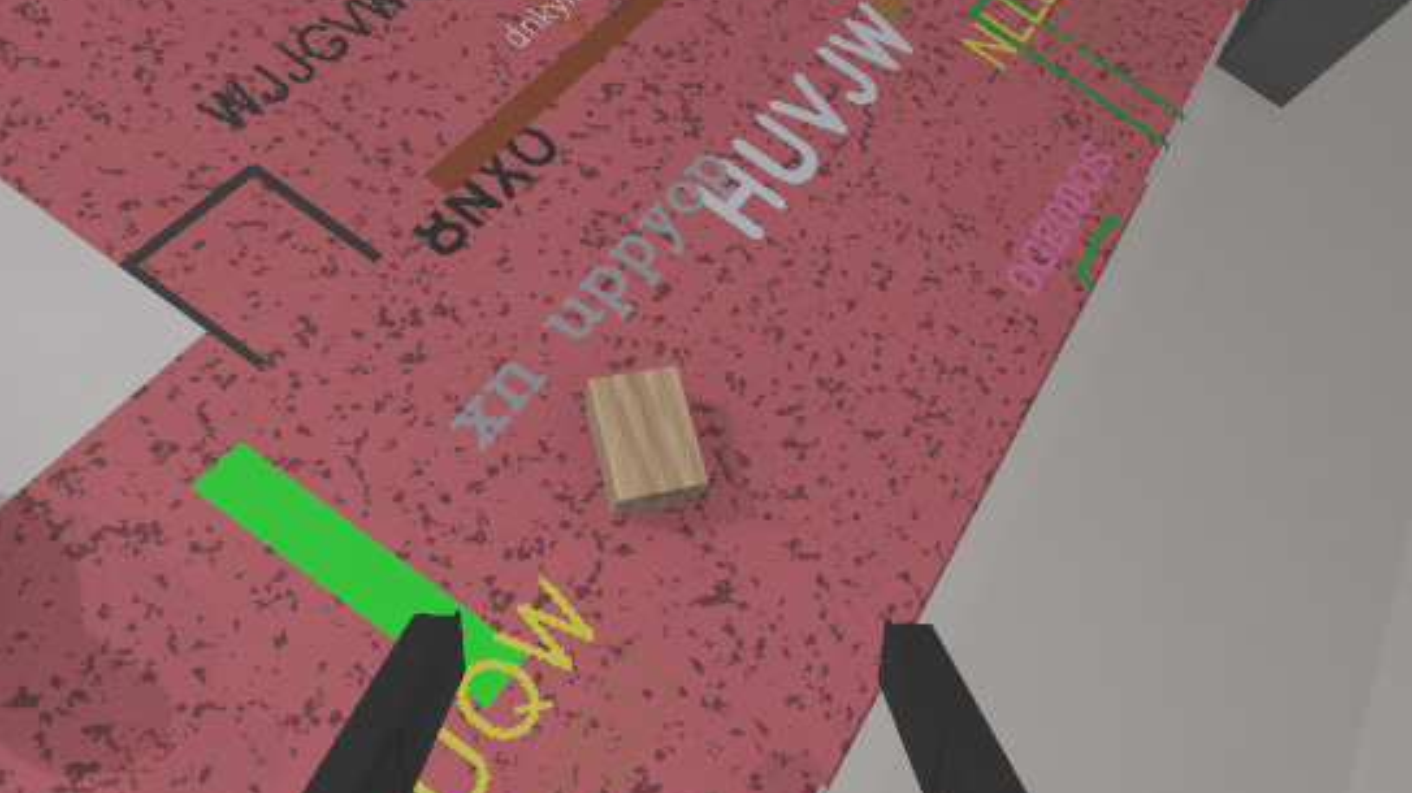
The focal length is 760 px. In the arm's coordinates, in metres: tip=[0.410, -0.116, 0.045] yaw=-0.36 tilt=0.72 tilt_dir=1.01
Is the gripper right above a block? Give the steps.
Block: pixel (643, 440)
Spot straight below the gripper: (624, 675)
Offset right in the picture ≈ 0.001 m
Offset up in the picture ≈ 0.061 m
Picture right, in the arm's axes = (cos(yaw), sin(yaw)) = (cos(-0.36), sin(-0.36)) = (0.936, -0.352)
Picture up, in the arm's axes = (-sin(yaw), cos(yaw)) = (0.352, 0.936)
Move = offset right × picture right + offset up × picture up = 0.001 × (0.936, -0.352) + 0.061 × (0.352, 0.936) = (0.022, 0.057) m
New position = tip + move = (0.410, -0.116) + (0.022, 0.057) = (0.432, -0.059) m
Distance to move = √(0.022² + 0.057²) = 0.061 m
Lined up (within 0.02 m)? 0.061 ≥ 0.02, so no
